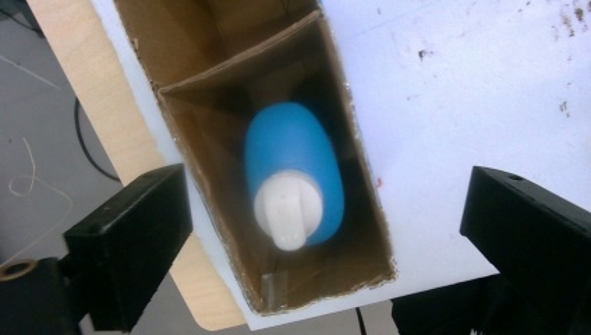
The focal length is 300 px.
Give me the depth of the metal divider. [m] can't see any metal divider
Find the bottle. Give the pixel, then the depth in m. (293,157), 0.163 m
